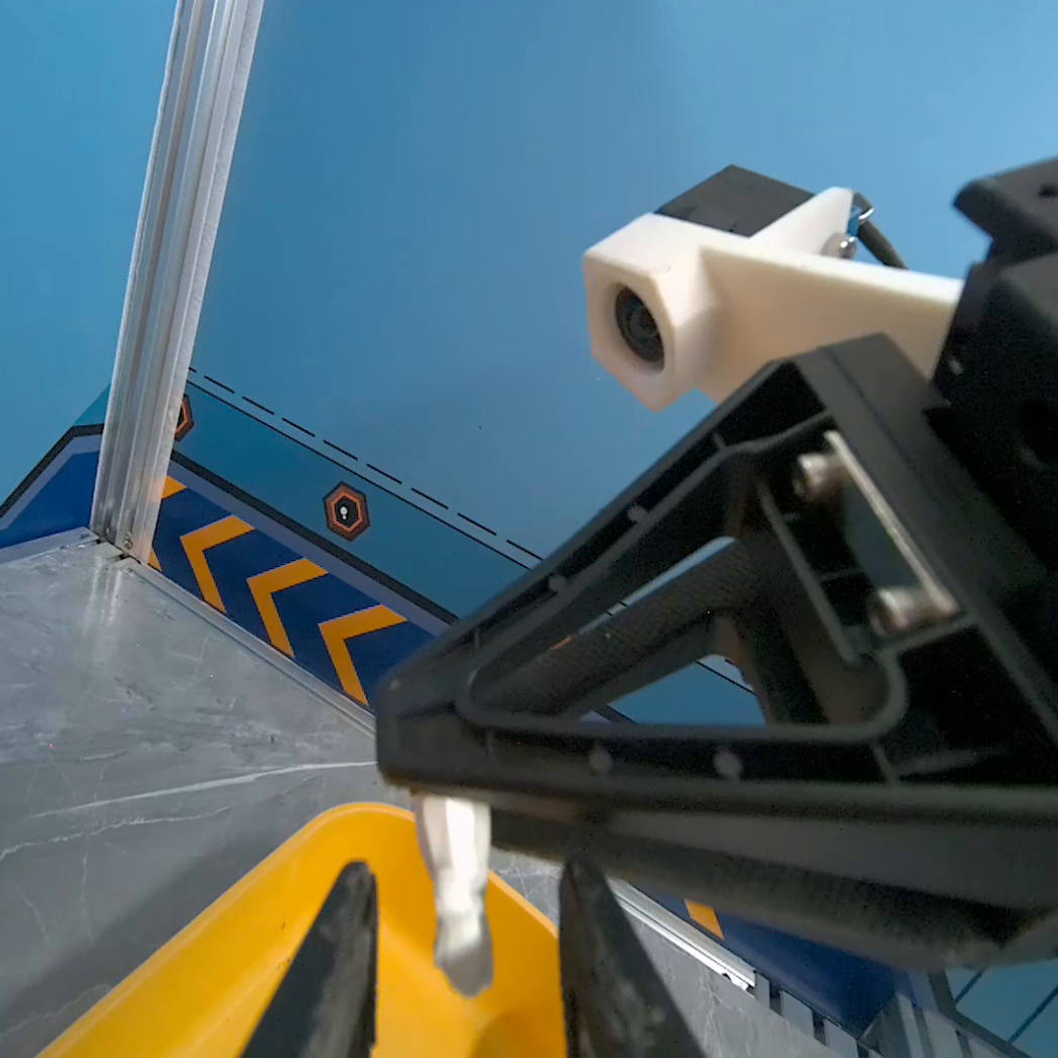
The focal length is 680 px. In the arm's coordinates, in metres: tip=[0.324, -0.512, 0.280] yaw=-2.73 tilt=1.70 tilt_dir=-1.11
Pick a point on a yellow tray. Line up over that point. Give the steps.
Yellow tray: pixel (196, 1017)
Spot straight below the gripper: (464, 902)
Gap right in the picture ≈ -0.033 m
Gap up in the picture ≈ 0.144 m (measured parallel to the ground, though from here the point appears below the landing spot)
Picture right, in the arm's axes = (cos(yaw), sin(yaw)) = (cos(-2.73), sin(-2.73)) = (-0.916, -0.400)
Picture up, in the arm's axes = (-sin(yaw), cos(yaw)) = (0.400, -0.916)
Move = gap right × picture right + gap up × picture up = -0.033 × (-0.916, -0.400) + 0.144 × (0.400, -0.916) = (0.088, -0.119) m
Goal = tip + move = (0.324, -0.512) + (0.088, -0.119) = (0.412, -0.631) m
Length of the move = √(0.088² + (-0.119)²) = 0.148 m
Lined up before the move (within 0.02 m)? 0.148 ≥ 0.02, so no
